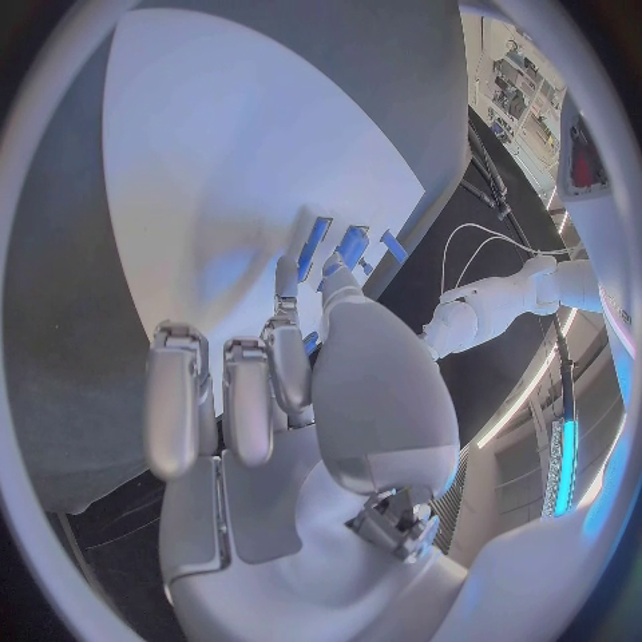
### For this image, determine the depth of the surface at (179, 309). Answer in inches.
3.8 in or so.

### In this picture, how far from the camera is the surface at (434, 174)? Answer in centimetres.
Close to 24.0 cm.

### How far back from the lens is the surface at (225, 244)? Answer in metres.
Estimated at 0.093 m.

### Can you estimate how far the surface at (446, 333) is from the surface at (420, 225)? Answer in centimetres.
It's about 26.3 cm.

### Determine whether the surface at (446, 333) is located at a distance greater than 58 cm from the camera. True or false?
False

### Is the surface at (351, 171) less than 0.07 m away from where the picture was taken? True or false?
False

